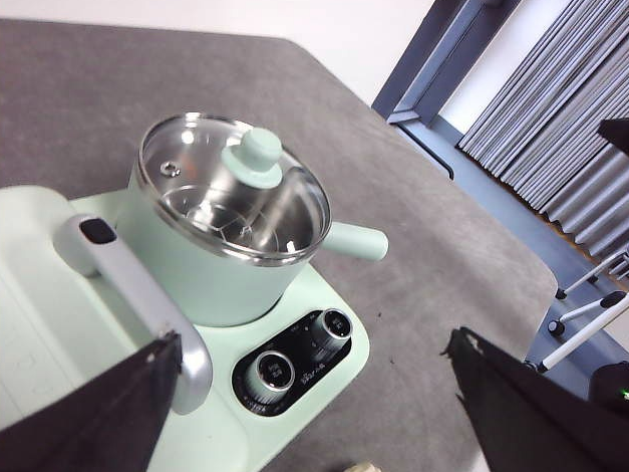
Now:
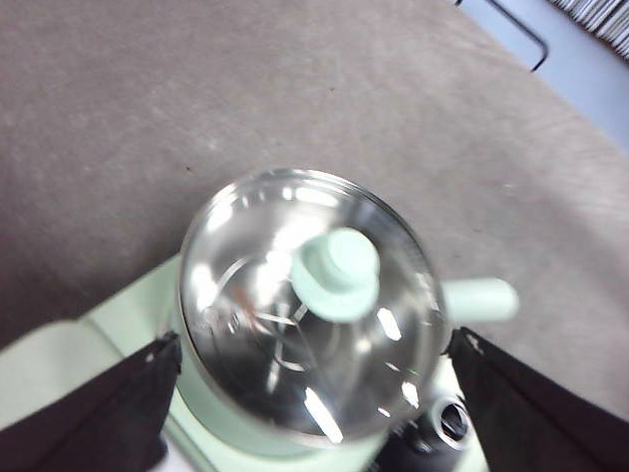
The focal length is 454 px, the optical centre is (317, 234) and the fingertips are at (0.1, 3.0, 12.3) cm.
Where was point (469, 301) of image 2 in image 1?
[348, 236]
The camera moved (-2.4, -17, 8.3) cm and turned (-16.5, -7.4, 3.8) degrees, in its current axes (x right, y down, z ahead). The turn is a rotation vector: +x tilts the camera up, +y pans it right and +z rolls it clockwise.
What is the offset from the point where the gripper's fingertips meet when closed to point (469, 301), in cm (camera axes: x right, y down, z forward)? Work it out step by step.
Match in image 1: (348, 236)
Lens distortion: small
Corrected for the turn = (348, 236) rotated by (16.5, 7.4, -3.8) degrees = (406, 96)
Shift in y = 96 − 301 = -205 px
Pixels from centre = 96 − 234 = -138 px
Depth = (focal length × move down − pixels from centre × move ahead) ÷ shift = (454 × (-17) − (-138) × 8.3) ÷ (-205) = (-7718 − (-1145.4)) ÷ (-205) = -6572.6 ÷ (-205) = 32.1 cm
Right of the camera = (x − centre x) × depth ÷ focal length = (469 − 317) × 32.1 ÷ 454 = 10.7 cm
Down from the camera = (y − centre y) × depth ÷ focal length = (301 − 234) × 32.1 ÷ 454 = 4.7 cm
Offset = (right, down, depth) − fingertips = (10.7, 4.7, 32.1) − (0.1, 3.0, 12.3) = (10.6, 1.7, 19.8) cm
Between the fingers? no
